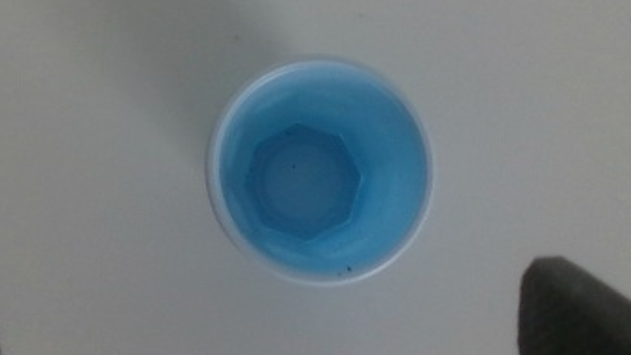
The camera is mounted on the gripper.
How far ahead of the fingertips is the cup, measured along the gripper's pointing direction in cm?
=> 21.6
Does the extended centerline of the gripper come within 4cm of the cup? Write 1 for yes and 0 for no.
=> 0
